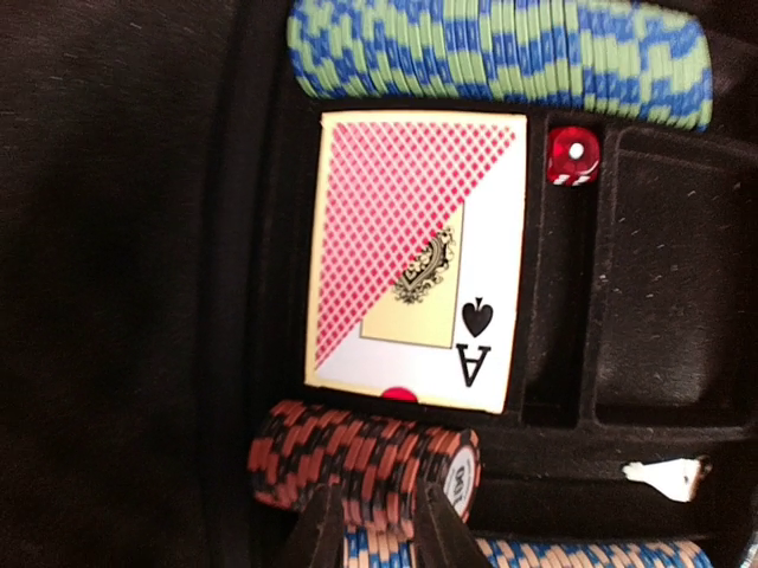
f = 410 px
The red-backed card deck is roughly 6.4 cm across.
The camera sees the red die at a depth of 11.1 cm.
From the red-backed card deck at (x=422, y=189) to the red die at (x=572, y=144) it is 5.1 cm.
